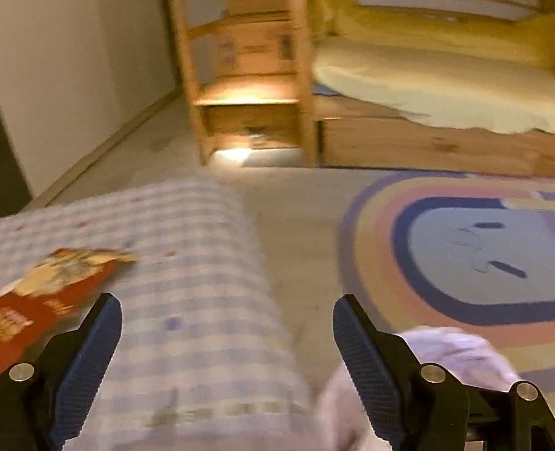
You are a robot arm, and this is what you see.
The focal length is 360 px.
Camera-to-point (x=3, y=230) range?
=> 1.4 feet
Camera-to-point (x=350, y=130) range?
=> 4.1 feet
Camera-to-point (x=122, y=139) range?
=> 6.0 feet
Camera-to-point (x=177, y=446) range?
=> 0.6 feet
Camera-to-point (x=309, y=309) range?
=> 2.7 feet
